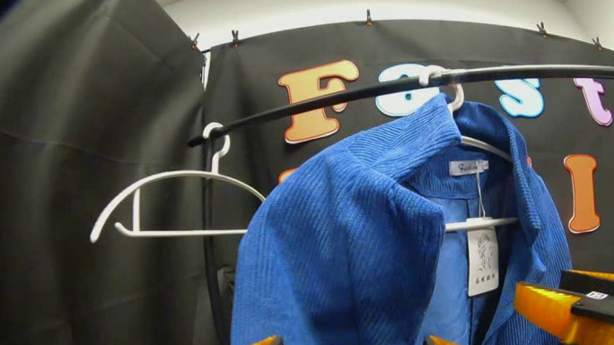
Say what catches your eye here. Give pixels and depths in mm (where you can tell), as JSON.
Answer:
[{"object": "black rail", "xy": [547, 73], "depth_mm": 210}, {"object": "blue corduroy jacket", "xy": [340, 258], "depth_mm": 167}, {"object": "empty white hanger", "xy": [170, 195]}]

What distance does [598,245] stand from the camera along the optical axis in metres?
0.498

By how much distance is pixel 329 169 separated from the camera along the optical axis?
19.2 centimetres

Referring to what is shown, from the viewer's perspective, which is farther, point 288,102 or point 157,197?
point 288,102

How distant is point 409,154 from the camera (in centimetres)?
17.2

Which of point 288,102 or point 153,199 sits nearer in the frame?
point 153,199

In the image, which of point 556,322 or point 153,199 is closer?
point 556,322

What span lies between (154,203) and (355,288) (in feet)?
2.344

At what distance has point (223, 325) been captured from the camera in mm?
368

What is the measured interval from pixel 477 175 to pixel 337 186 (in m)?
0.178

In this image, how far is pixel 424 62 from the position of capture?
0.871 meters

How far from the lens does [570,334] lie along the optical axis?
0.068 metres

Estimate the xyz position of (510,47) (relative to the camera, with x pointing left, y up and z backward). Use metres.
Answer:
(-0.735, 0.588, -0.803)

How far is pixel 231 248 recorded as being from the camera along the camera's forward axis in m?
0.905

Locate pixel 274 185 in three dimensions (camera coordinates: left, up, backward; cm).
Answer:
(10.4, -4.3, -90.5)

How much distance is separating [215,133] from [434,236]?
0.396 m

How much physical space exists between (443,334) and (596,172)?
0.881 meters

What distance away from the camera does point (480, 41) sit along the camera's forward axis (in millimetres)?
846
